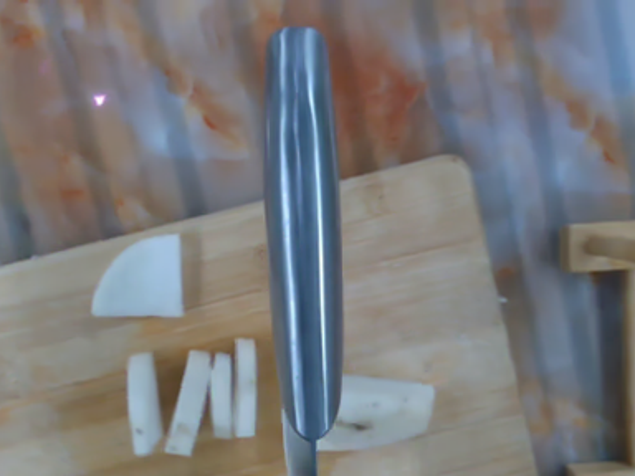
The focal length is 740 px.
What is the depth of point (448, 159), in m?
0.326
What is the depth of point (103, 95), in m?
0.338
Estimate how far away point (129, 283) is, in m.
0.321
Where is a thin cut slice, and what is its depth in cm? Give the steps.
Location: (141, 283)
Endpoints: (103, 276), (181, 276)
Span in pixels = 181 − 103 = 78 px
Real span ≈ 3.3 cm
Depth = focal length × real span / span in pixels = 740 × 3.3 / 78 = 31.3 cm
